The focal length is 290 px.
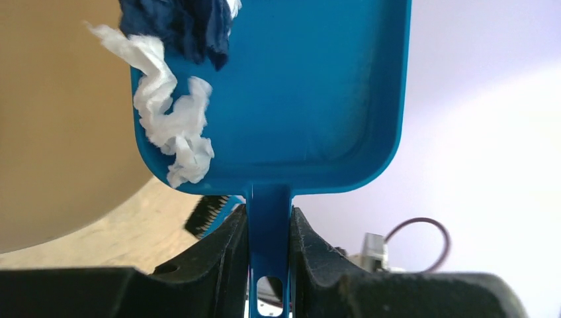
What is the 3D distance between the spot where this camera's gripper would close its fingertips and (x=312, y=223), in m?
0.71

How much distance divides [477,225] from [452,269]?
15.0 cm

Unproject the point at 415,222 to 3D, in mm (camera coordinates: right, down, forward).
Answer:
(353, 164, 763)

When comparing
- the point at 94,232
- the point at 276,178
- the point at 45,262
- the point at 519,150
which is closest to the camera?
the point at 276,178

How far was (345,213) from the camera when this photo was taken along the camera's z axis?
2.626ft

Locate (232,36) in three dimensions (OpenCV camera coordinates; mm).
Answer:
(-24, -58, 131)

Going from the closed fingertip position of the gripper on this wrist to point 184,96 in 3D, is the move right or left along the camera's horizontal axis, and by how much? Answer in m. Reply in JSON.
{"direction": "left", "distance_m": 0.039}

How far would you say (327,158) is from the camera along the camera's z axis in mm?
142

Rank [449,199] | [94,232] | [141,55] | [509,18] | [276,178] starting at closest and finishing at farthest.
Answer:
[141,55] < [276,178] < [94,232] < [509,18] < [449,199]

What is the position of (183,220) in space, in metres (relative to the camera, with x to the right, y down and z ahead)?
(-0.228, 0.132, 0.637)

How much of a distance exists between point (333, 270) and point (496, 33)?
710mm

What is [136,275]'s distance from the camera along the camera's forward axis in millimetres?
38

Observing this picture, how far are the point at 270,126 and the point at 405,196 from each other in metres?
0.69

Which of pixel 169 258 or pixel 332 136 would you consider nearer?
pixel 332 136

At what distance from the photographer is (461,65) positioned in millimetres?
602

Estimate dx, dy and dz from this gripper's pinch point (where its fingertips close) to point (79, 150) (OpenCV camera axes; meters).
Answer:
(-0.135, -0.032, 0.047)

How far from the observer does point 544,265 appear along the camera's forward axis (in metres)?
0.73

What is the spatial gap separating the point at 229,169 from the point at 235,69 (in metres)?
0.05

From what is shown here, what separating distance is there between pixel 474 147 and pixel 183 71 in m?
0.72

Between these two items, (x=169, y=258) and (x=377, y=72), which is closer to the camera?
(x=377, y=72)

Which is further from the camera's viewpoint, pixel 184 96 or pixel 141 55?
pixel 184 96

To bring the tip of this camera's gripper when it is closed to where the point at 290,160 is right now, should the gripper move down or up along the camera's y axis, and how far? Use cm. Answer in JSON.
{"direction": "up", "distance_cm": 2.5}

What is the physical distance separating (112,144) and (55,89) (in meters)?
0.07

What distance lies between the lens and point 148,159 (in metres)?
0.12

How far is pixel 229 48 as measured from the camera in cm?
13.2

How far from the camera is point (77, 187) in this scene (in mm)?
181

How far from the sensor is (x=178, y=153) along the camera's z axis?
0.12m
